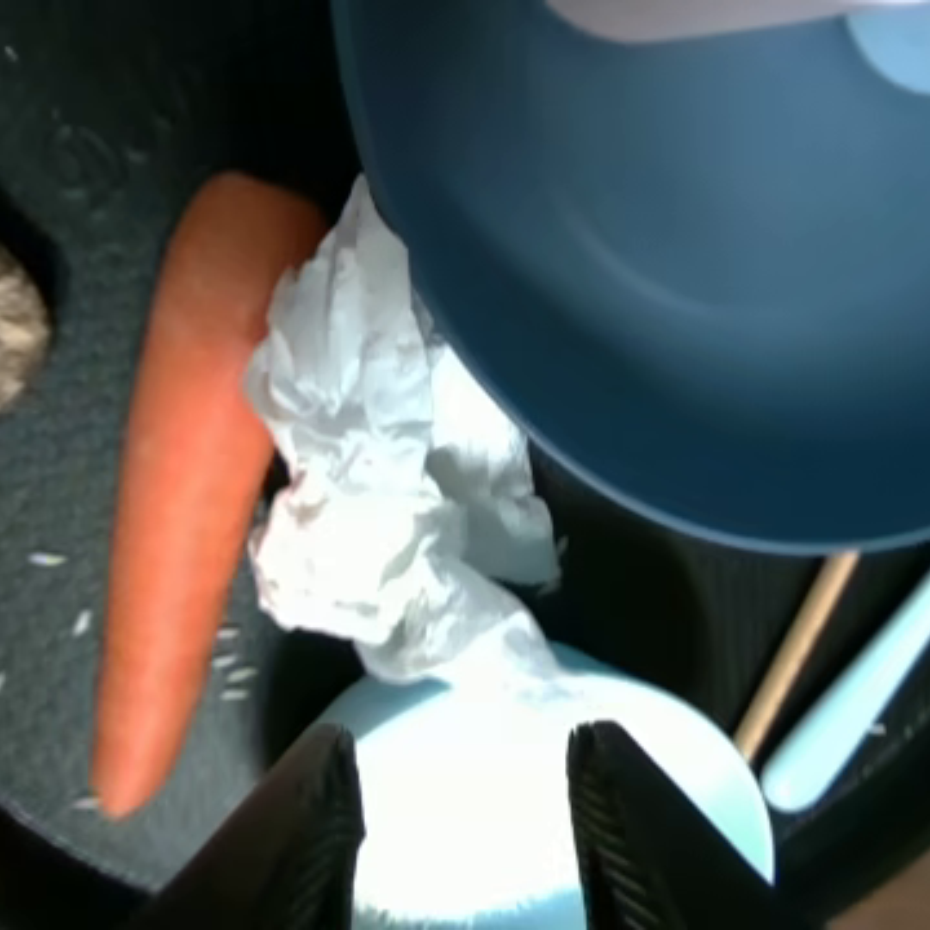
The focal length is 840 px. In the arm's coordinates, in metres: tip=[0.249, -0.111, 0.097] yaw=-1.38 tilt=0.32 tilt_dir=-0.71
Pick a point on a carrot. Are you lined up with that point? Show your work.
Carrot: at (249, 231)
Where the gripper would land: (372, 561)
Gap right in the picture ≈ -0.019 m
Gap up in the picture ≈ 0.059 m
Picture right, in the arm's axes = (cos(yaw), sin(yaw)) = (cos(-1.38), sin(-1.38)) = (0.190, -0.982)
Picture up, in the arm's axes = (-sin(yaw), cos(yaw)) = (0.982, 0.190)
Move = gap right × picture right + gap up × picture up = -0.019 × (0.190, -0.982) + 0.059 × (0.982, 0.190) = (0.054, 0.030) m
Goal = tip + move = (0.249, -0.111) + (0.054, 0.030) = (0.303, -0.081) m
Distance to move = √(0.054² + 0.030²) = 0.062 m
Lined up (within 0.02 m)? 0.062 ≥ 0.02, so no
